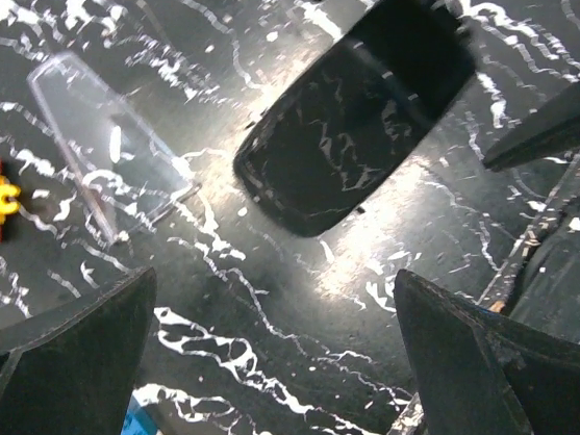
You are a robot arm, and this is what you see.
> Say the depth of the point at (565,185).
Options: 34.2 centimetres | 69.4 centimetres
34.2 centimetres
> What depth would a depth sensor at the camera report for the point at (397,221)?
Options: 57.2 centimetres | 32.4 centimetres | 101.1 centimetres
32.4 centimetres
> What's the distance between the point at (292,44) and the point at (204,351)?
Options: 24.5 centimetres | 11.8 centimetres
24.5 centimetres
